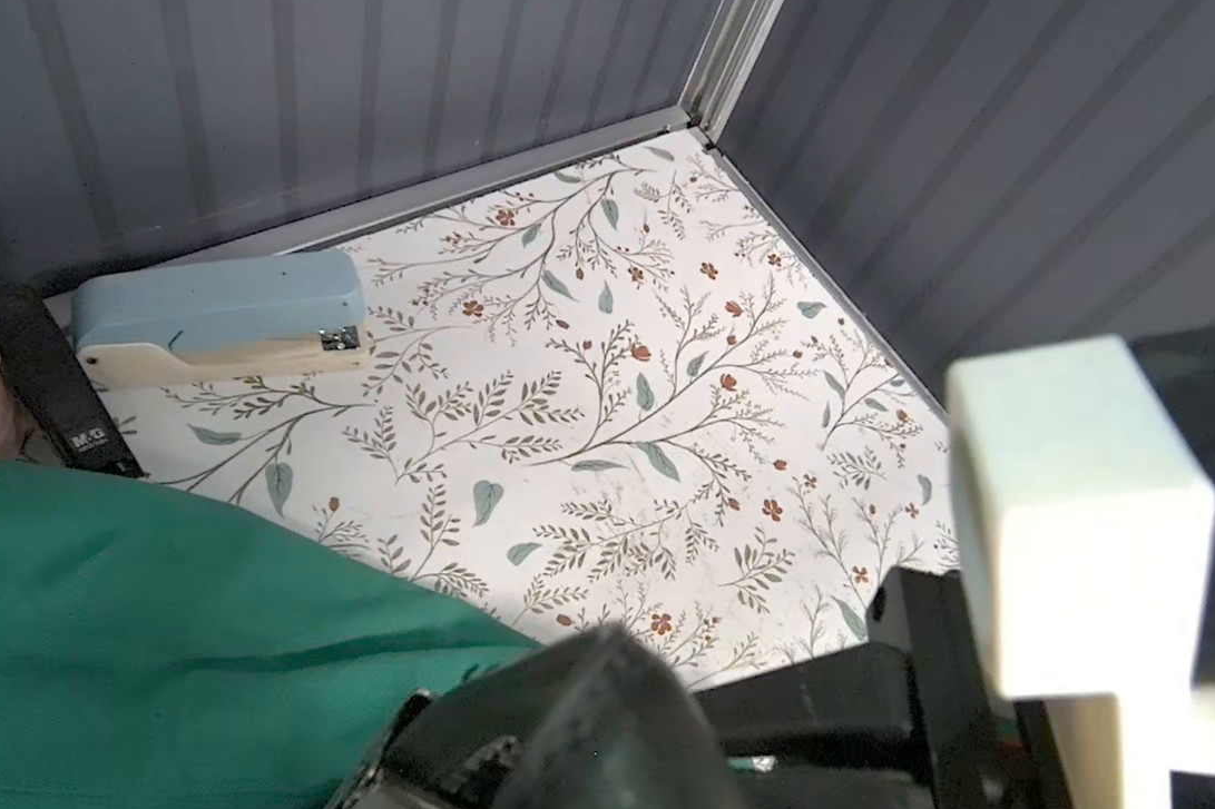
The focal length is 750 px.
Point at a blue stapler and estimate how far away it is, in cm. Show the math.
Position in the image: (243, 314)
Edges: (212, 261), (222, 377)
Span in pixels = sqrt((222 - 212)^2 + (377 - 261)^2) = 116 px
True span: about 6.3 cm
Distance from the camera = focal length * true span / span in pixels = 750 * 6.3 / 116 = 40.7 cm
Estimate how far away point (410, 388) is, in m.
0.49
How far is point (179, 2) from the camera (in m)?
0.38
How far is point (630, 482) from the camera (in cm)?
52.1
